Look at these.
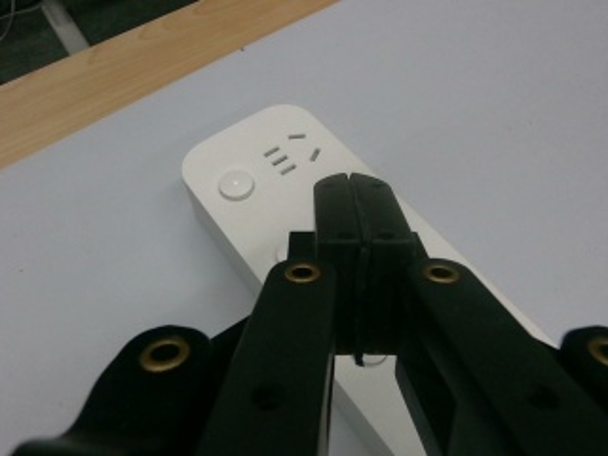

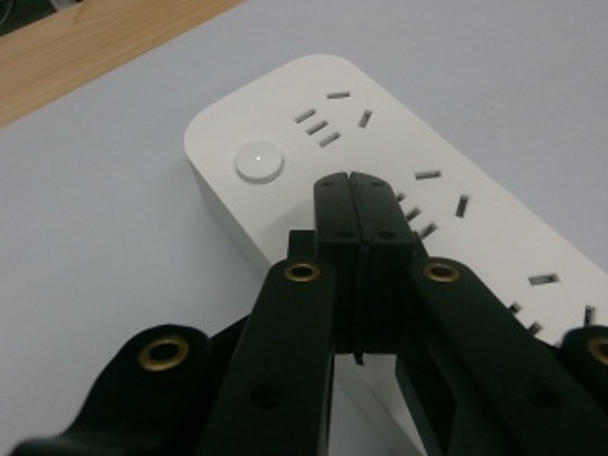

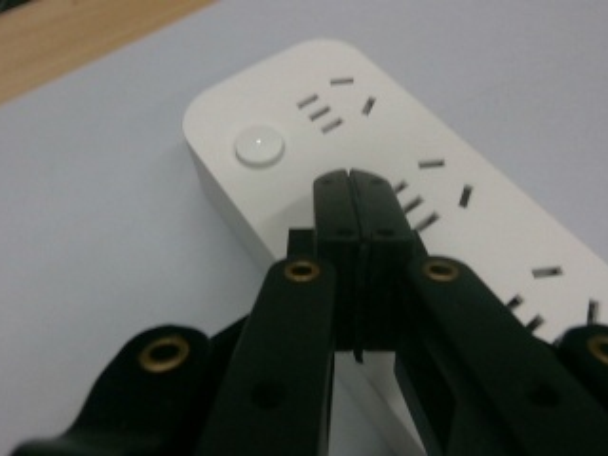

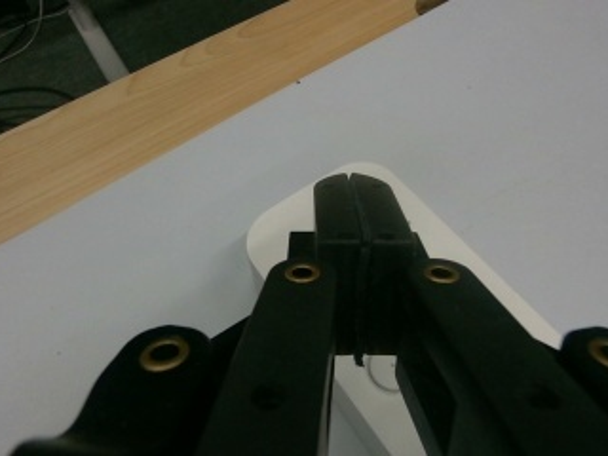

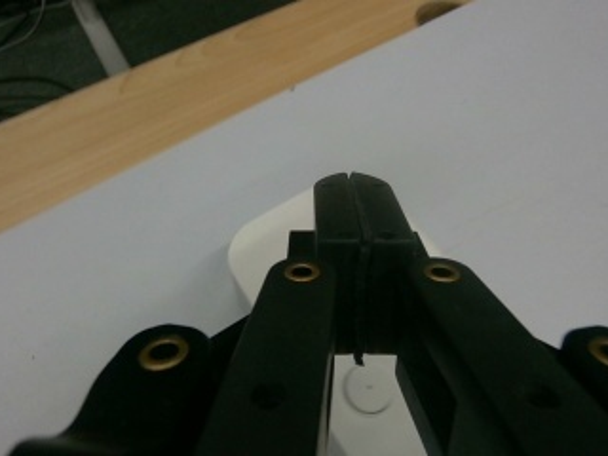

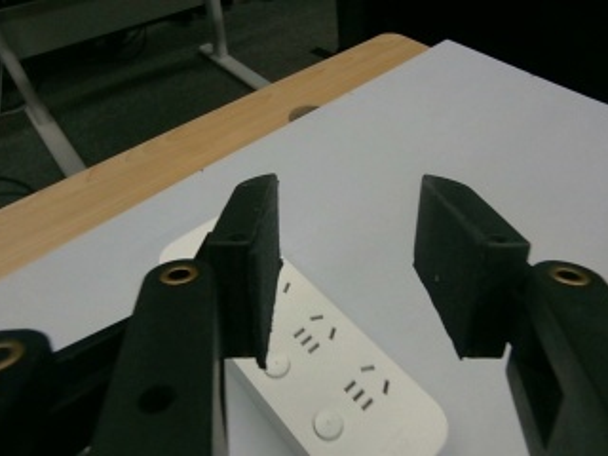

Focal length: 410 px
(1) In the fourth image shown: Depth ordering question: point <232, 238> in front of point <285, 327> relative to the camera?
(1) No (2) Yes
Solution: 1
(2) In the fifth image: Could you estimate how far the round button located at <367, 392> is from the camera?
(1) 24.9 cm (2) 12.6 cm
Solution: 2
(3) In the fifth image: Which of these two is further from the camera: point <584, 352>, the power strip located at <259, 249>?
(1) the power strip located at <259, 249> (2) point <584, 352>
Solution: 1
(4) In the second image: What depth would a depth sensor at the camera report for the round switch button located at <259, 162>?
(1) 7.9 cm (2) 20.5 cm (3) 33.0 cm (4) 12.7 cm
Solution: 4
